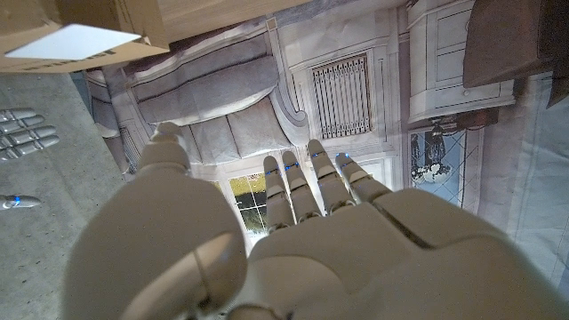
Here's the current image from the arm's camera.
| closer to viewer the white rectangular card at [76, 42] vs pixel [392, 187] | The white rectangular card at [76, 42]. |
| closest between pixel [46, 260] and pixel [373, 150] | Pixel [373, 150]. |
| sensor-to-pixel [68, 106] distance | 29.4 in. |
